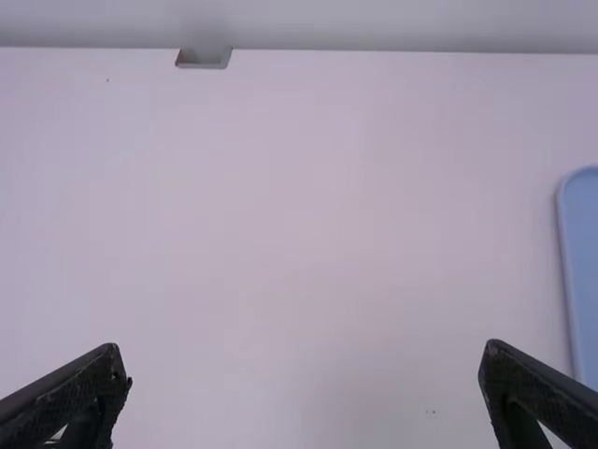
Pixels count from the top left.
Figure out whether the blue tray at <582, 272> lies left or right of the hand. right
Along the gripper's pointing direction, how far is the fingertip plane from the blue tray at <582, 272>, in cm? 16.6
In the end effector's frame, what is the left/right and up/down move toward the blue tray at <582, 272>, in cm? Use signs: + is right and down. (21.5, 7.9)
